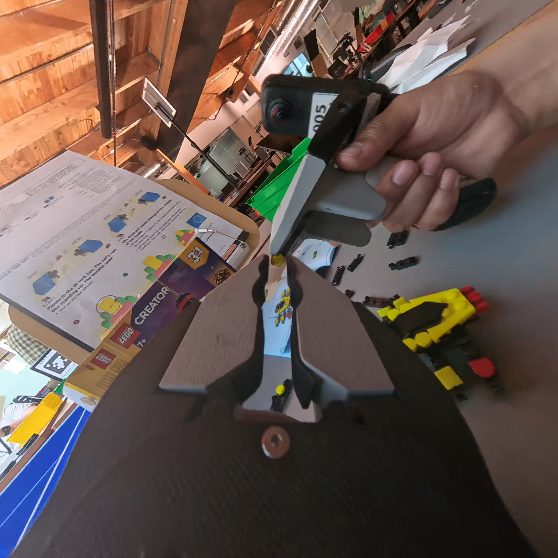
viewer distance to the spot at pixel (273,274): 0.420 m
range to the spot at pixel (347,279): 0.256 m
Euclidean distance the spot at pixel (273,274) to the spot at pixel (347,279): 0.185 m
